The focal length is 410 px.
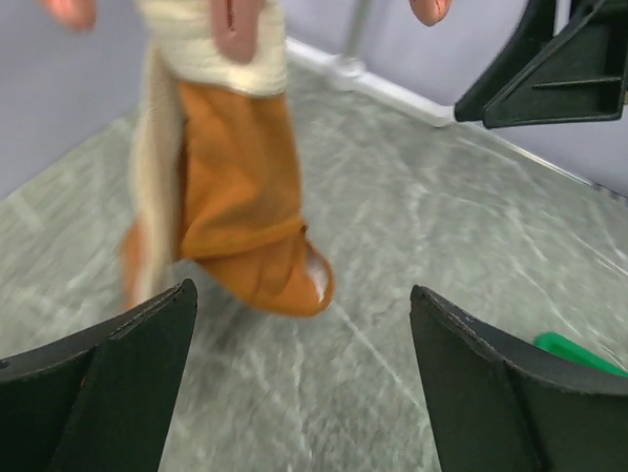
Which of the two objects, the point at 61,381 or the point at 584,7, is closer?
the point at 61,381

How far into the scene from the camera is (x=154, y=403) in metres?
0.112

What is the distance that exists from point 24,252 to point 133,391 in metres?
0.388

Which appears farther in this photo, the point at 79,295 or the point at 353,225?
the point at 353,225

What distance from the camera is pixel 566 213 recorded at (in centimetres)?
58.6

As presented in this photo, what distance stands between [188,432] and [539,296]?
16.45 inches

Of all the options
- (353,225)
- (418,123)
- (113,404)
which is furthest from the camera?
(418,123)

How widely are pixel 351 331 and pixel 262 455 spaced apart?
0.143 m

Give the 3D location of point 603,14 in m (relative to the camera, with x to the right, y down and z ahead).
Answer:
(0.167, -0.128, 0.236)

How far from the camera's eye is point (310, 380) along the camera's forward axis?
0.385 m

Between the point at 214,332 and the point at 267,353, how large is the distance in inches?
2.14

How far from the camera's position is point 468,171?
1.953 feet

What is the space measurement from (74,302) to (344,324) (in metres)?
0.263

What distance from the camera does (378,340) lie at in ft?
1.381

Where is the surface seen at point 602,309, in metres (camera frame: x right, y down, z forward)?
(0.358, 0.091, 0.499)

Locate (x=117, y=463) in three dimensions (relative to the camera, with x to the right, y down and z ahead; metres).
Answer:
(-0.045, 0.052, 0.092)

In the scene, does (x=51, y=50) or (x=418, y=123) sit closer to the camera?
(x=51, y=50)

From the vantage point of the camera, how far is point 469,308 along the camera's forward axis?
46.4 centimetres

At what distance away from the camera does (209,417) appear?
1.153ft

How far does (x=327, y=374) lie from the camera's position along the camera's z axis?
0.391 m

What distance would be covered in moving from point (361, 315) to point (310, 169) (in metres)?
0.208

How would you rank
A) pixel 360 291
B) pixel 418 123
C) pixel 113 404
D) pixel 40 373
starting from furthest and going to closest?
pixel 418 123 > pixel 360 291 > pixel 113 404 > pixel 40 373

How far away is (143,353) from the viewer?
10.5 centimetres
